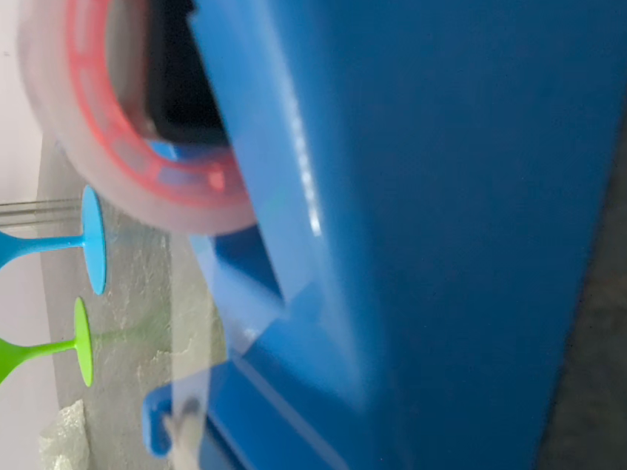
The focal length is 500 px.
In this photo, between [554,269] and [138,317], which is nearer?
[554,269]

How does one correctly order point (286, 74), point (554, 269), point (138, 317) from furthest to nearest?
1. point (138, 317)
2. point (554, 269)
3. point (286, 74)

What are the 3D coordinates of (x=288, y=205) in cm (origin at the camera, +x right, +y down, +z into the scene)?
(-0.3, -0.3, 5.0)

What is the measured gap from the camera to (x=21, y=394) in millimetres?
734

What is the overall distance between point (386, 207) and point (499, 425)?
0.116 ft

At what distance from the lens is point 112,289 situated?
302mm

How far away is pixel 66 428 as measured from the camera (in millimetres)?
489

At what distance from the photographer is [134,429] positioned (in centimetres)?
28.7

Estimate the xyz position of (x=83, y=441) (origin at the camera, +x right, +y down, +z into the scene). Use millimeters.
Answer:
(-227, 189, 460)

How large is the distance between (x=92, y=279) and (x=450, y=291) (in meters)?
0.35

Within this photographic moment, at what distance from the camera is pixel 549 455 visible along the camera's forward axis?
0.07m

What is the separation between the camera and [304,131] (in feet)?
0.15

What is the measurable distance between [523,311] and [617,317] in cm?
1.1

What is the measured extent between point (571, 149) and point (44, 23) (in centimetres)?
5.8

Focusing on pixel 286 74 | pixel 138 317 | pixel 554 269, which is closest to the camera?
pixel 286 74

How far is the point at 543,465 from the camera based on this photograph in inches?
2.97

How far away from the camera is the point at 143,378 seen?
0.26m

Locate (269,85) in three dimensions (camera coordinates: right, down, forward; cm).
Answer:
(-0.4, -1.2, 4.4)

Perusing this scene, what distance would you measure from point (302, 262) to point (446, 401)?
0.079 feet

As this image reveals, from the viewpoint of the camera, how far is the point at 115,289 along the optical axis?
29.7cm

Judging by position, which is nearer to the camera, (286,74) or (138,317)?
(286,74)

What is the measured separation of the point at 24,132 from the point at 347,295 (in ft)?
2.28
